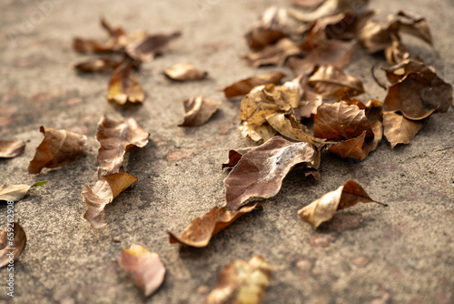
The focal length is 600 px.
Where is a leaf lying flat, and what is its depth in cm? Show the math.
Location: (265, 169)
Edges: (225, 196), (310, 144)
Size in the image = sqrt((310 - 225)^2 + (196 - 144)^2) = 100 px
Physical size ≈ 6.3 cm
Depth = focal length * physical size / size in the image = 600 * 6.3 / 100 = 37.8 cm
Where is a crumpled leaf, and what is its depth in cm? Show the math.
Location: (210, 225)
Edges: (172, 243), (257, 203)
Size in the image = sqrt((257 - 172)^2 + (243 - 203)^2) = 94 px
Physical size ≈ 5.5 cm
Depth = focal length * physical size / size in the image = 600 * 5.5 / 94 = 35.1 cm
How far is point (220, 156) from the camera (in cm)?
42.4
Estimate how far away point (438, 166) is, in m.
0.387
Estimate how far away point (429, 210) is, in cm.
35.6
